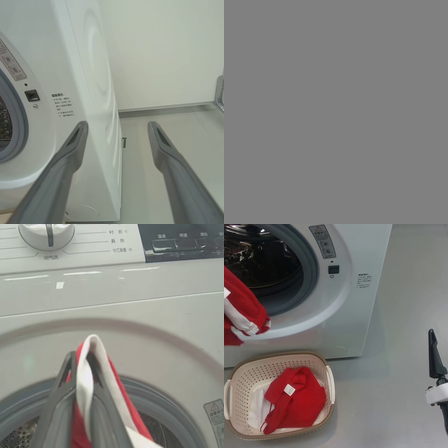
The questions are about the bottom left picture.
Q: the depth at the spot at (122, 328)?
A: roughly 19.3cm
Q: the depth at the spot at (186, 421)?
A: roughly 23.5cm
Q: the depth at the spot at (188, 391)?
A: roughly 22.7cm
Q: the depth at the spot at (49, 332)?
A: roughly 17.4cm
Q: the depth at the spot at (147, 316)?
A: roughly 19.5cm
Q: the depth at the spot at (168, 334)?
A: roughly 20.4cm
